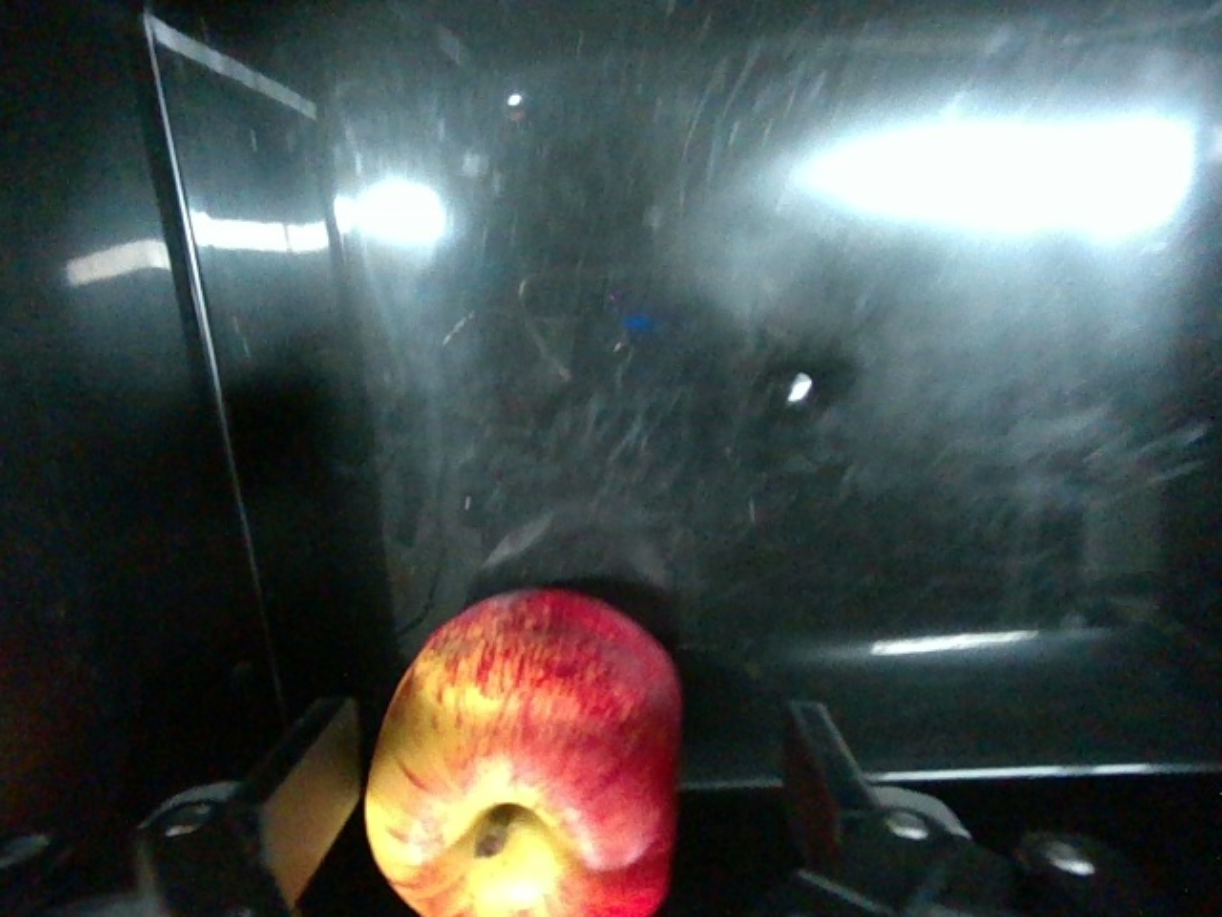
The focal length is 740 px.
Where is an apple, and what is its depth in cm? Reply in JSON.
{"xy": [529, 755], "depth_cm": 13.1}
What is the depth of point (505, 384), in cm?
18.8
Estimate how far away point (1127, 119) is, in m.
0.16
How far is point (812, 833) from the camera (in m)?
0.13
